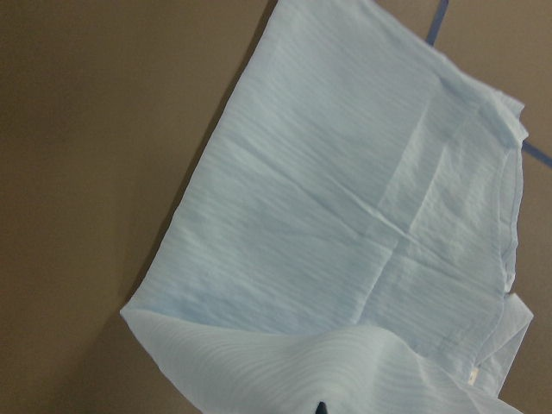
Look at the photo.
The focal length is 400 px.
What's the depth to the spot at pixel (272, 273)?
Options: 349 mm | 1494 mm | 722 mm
349 mm
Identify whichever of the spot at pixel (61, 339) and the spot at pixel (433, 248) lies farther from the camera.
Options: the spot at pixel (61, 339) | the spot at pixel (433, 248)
the spot at pixel (433, 248)
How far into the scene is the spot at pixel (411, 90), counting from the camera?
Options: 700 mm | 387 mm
387 mm
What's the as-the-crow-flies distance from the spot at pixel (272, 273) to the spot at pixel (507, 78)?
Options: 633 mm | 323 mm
323 mm
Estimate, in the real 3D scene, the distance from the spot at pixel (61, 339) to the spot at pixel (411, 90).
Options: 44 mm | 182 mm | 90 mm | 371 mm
371 mm
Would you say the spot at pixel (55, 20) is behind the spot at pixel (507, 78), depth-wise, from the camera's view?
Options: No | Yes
No
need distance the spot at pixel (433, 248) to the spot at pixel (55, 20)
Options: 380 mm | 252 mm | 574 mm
380 mm
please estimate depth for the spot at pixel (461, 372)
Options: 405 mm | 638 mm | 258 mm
405 mm
